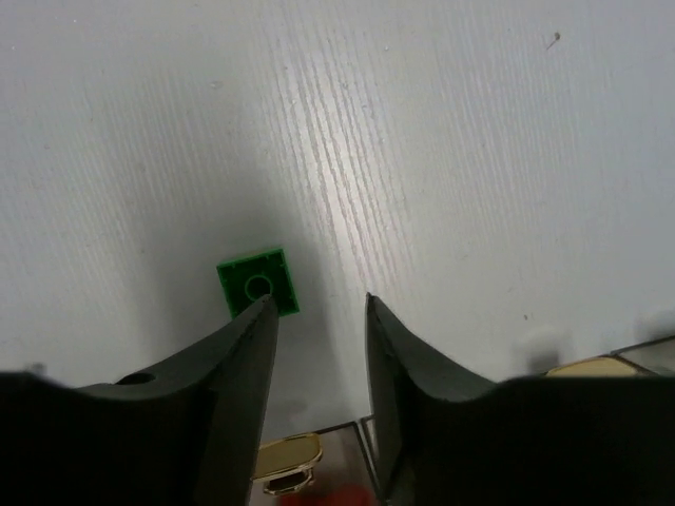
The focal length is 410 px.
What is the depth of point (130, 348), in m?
0.212
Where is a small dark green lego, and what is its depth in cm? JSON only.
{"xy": [249, 278], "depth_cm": 19.5}
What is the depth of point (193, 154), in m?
0.203
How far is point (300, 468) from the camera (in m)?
0.184
